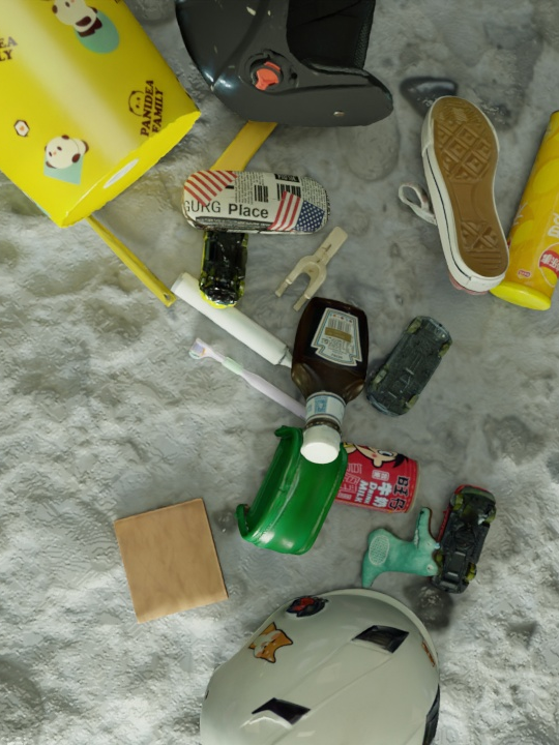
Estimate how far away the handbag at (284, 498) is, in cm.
99.0
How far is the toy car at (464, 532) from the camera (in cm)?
105.0
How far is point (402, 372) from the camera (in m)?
1.034
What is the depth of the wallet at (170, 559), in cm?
102.3
